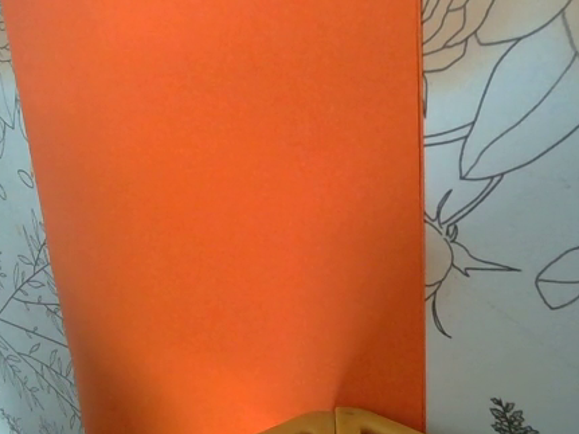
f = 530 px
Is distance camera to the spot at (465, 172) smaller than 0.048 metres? no
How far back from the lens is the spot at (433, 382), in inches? About 3.1 inches from the camera.
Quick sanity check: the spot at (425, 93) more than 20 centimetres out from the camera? no
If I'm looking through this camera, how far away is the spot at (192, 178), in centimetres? It's about 10.0 centimetres away.
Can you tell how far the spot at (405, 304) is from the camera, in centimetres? About 7.8 centimetres.
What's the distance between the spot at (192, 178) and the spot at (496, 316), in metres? Roughly 0.059 metres.
